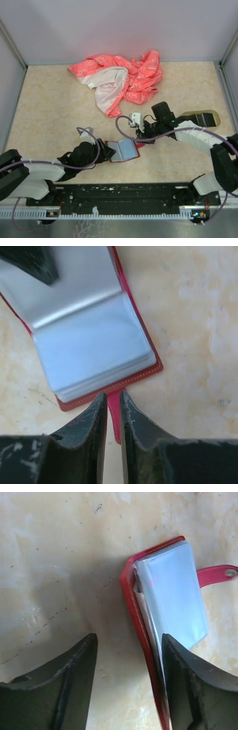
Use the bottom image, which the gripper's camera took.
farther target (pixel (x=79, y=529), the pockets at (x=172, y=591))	pockets at (x=172, y=591)
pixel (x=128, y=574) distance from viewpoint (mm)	163
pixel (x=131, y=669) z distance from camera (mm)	179
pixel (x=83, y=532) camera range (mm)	148
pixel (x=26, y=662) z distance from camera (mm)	127
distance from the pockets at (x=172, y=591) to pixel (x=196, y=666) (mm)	106
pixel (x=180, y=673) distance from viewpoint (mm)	89
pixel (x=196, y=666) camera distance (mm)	87
